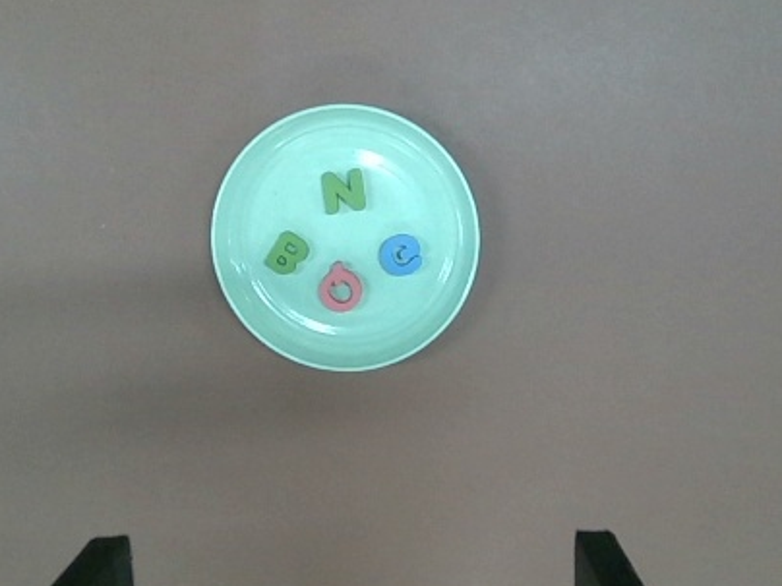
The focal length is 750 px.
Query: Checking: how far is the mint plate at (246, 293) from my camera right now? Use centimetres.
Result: I'd say 56.7 cm.
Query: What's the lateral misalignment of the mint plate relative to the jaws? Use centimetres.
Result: 10.3 cm left, more or less.
